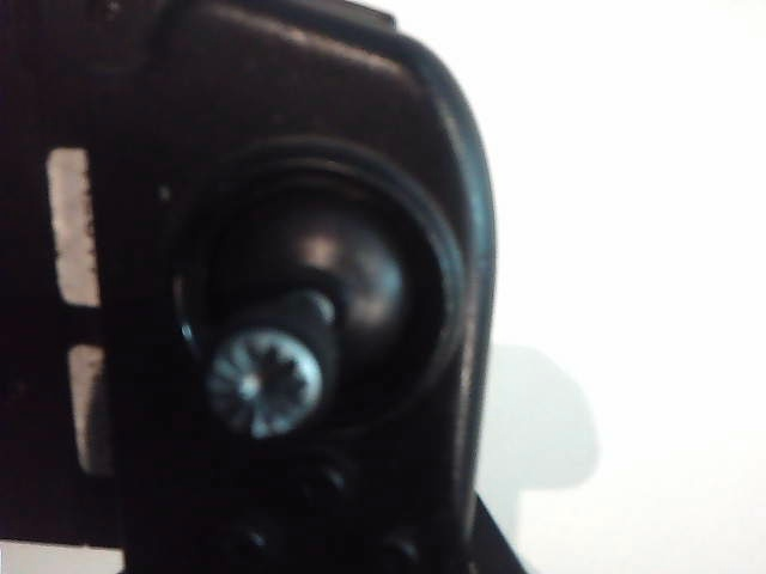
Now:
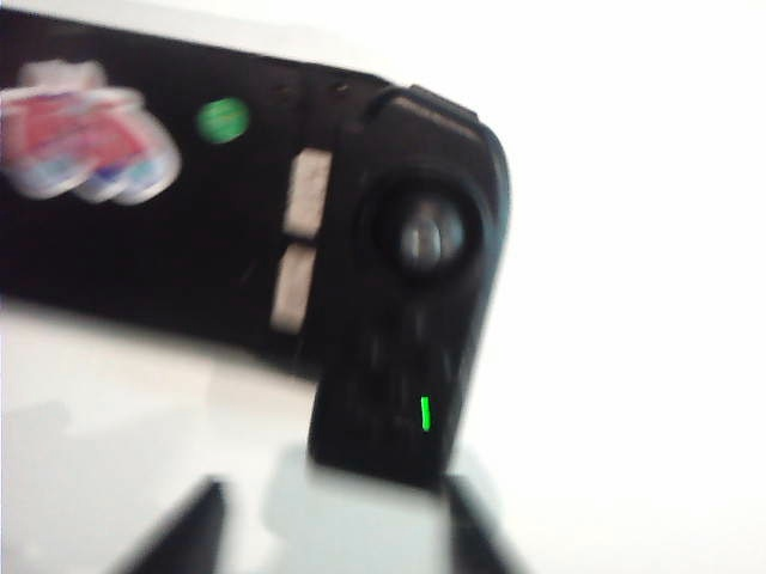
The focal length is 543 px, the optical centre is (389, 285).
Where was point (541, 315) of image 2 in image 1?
[516, 285]
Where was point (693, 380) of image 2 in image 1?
out of view
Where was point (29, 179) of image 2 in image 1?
out of view
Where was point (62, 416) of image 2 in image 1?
out of view
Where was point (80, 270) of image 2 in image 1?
out of view
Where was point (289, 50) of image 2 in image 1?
out of view
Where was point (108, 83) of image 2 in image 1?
out of view
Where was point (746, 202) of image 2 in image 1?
out of view
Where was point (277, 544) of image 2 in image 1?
out of view
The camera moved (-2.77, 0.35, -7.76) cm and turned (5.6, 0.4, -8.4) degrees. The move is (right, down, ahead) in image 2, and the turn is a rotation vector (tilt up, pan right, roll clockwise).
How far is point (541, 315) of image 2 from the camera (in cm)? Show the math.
In image 1: (516, 285)
Lens distortion: small
With the camera's turn undone = (516, 285) rotated by (-5.6, -0.4, 8.4) degrees = (508, 356)
Parallax in y = 356 - 315 = 41 px
Pixels from centre = 356 - 285 = 71 px
Depth = (focal length × move down - pixels from centre × move ahead) / parallax = (543 × 0.35 - 71 × (-7.76)) / 41 = (190.05 - (-550.96)) / 41 = 741.01 / 41 = 18.1 cm
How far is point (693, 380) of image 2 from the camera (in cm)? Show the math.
In image 1: out of view, so can't triangulate
Estimated depth ≈ 17.9 cm
